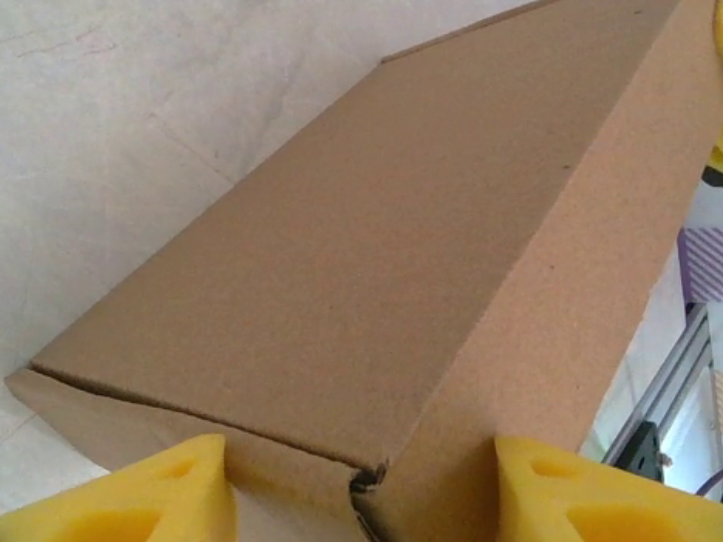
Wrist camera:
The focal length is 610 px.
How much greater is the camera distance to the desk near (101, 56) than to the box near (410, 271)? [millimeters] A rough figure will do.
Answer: 76
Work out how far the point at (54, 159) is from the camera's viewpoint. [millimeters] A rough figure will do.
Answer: 175
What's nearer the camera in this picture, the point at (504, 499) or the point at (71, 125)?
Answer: point at (504, 499)
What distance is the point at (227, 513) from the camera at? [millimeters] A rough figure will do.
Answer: 84
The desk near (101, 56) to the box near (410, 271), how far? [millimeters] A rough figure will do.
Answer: 135
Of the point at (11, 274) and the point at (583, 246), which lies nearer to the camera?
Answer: point at (583, 246)
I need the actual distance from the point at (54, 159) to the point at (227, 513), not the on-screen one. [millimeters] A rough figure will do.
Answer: 133
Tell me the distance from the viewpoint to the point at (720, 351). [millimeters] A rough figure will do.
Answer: 697
